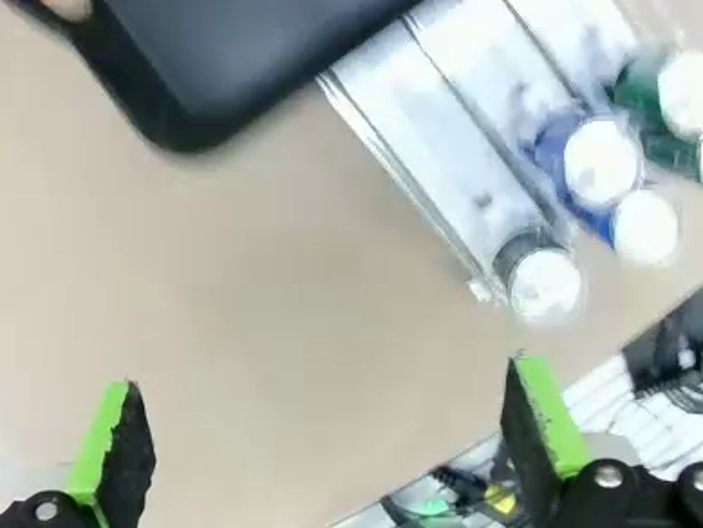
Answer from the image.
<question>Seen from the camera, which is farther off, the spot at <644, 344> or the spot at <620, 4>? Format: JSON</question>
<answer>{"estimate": "spot at <644, 344>"}</answer>
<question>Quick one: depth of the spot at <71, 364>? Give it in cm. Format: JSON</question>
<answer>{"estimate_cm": 58.6}</answer>
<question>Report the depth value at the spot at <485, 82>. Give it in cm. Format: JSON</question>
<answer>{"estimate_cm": 49.0}</answer>
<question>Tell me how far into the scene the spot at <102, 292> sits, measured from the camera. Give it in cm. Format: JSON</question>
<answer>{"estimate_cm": 56.1}</answer>
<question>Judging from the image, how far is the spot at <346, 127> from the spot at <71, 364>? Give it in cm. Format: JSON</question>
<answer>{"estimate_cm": 34.3}</answer>
